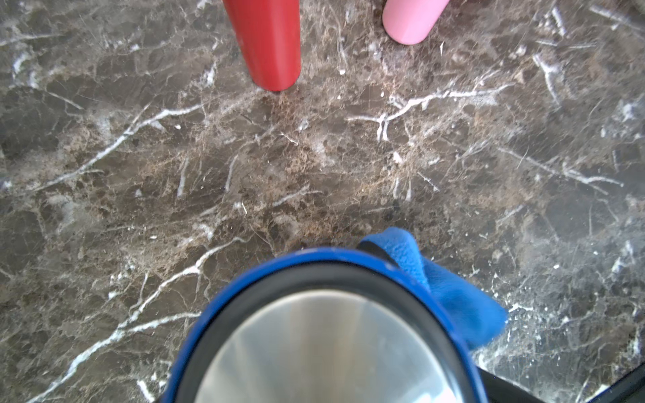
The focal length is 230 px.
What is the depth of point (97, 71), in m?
0.27
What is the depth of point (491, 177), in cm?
28.4
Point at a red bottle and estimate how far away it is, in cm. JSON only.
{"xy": [265, 21], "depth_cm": 18.5}
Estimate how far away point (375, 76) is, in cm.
28.6
